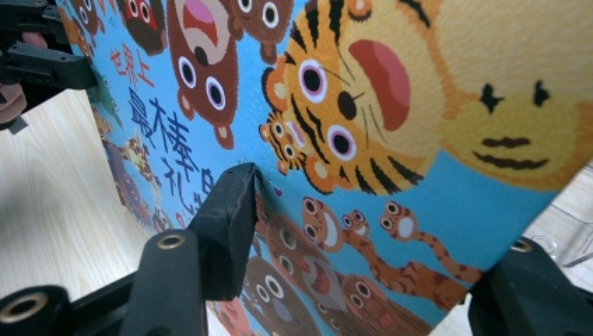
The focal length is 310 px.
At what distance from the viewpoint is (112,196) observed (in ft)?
1.066

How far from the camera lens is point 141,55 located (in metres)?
0.138

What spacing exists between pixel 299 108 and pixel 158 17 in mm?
70

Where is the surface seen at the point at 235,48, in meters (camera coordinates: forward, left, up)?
(0.084, 0.017, 0.033)

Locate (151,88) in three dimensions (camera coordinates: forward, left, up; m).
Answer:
(0.148, 0.071, 0.039)

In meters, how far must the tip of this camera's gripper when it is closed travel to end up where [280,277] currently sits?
0.037

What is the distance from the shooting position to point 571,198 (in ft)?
0.823

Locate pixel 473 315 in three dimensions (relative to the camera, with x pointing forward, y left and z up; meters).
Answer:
(0.066, -0.039, -0.032)

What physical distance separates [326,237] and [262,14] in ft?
0.198

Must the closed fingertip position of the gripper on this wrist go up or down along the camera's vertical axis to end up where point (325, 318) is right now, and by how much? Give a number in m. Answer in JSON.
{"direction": "down", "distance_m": 0.043}

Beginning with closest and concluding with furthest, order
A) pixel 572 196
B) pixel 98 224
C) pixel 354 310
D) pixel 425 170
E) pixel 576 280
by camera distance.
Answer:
pixel 425 170 → pixel 354 310 → pixel 576 280 → pixel 572 196 → pixel 98 224

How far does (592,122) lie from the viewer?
0.136ft

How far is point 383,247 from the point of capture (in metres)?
0.072

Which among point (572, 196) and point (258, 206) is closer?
point (258, 206)

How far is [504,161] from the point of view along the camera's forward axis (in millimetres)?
49

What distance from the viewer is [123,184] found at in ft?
0.829

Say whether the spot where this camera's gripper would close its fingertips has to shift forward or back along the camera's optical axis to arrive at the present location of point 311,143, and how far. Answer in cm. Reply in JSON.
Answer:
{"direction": "back", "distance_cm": 3.5}

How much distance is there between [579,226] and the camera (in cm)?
23.7

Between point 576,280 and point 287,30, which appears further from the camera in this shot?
point 576,280

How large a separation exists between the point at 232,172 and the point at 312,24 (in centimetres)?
5.0

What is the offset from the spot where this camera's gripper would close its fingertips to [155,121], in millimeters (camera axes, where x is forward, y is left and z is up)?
(49, 83, 31)

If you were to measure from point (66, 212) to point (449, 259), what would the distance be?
0.383m

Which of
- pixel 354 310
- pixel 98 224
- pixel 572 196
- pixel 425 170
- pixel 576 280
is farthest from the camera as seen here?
pixel 98 224

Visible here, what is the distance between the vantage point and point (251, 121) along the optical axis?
3.59 inches

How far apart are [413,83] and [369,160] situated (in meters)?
0.019

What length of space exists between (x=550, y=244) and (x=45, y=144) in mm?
550

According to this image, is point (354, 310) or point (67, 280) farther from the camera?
point (67, 280)
